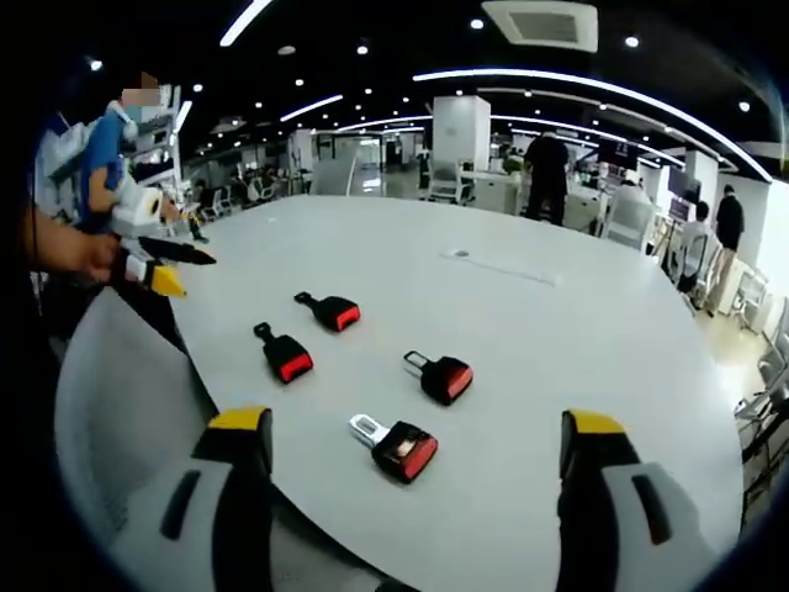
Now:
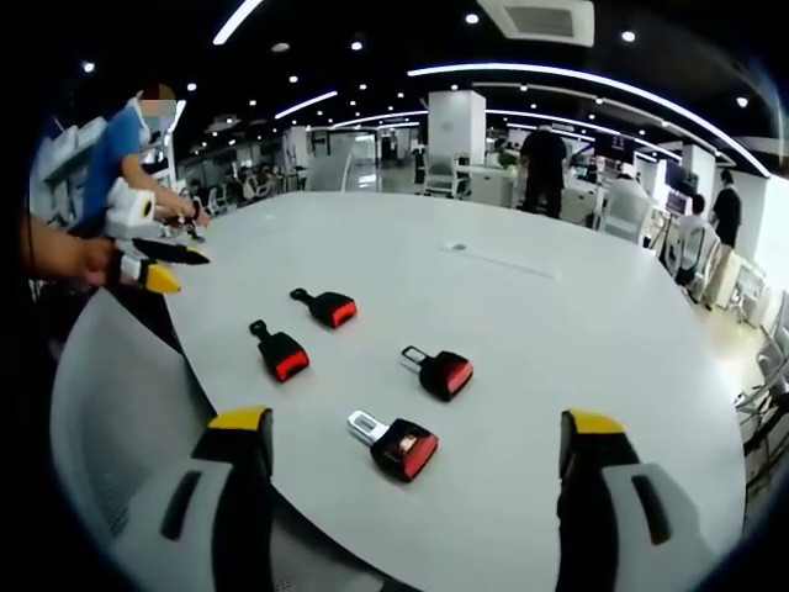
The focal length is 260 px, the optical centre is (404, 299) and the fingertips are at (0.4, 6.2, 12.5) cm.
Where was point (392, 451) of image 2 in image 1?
[393, 453]
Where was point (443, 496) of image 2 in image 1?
[443, 497]
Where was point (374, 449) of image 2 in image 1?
[375, 451]
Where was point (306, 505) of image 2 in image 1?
[306, 504]
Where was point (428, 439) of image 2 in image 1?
[428, 442]
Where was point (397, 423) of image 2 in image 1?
[398, 426]
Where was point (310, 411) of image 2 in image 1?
[313, 412]
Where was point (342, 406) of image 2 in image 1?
[344, 408]
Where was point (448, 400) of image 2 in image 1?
[448, 404]
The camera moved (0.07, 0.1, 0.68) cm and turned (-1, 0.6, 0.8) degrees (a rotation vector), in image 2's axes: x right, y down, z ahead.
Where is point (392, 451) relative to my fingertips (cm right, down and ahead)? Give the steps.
In image 1: (393, 453)
Lens distortion: too large to triangulate
Depth ≈ 19.6 cm
Right of the camera ≈ -1.0 cm
Down from the camera ≈ 13.0 cm
Offset = (right, down, depth) − fingertips = (-1.0, 13.0, 19.6) − (0.4, 6.2, 12.5) = (-1.4, 6.8, 7.1) cm
Between the fingers? no
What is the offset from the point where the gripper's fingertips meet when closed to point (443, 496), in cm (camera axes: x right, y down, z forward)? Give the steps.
In image 1: (443, 497)
Lens distortion: too large to triangulate
Depth ≈ 17.9 cm
Right of the camera ≈ 3.4 cm
Down from the camera ≈ 17.3 cm
Offset = (right, down, depth) − fingertips = (3.4, 17.3, 17.9) − (0.4, 6.2, 12.5) = (3.0, 11.1, 5.4) cm
Between the fingers? no
